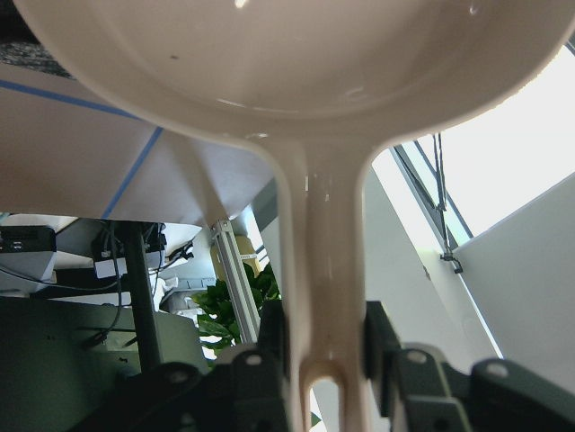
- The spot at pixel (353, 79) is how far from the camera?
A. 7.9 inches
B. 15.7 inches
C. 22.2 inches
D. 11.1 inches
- A
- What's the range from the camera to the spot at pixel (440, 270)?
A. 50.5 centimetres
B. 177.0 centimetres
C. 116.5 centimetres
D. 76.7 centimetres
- B
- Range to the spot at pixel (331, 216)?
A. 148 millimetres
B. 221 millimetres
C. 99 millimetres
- A
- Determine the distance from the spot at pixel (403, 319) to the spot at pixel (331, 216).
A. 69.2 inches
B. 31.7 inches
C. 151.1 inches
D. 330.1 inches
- A
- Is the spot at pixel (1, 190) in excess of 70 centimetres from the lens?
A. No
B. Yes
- A
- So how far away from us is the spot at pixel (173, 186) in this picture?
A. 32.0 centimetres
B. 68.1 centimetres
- B
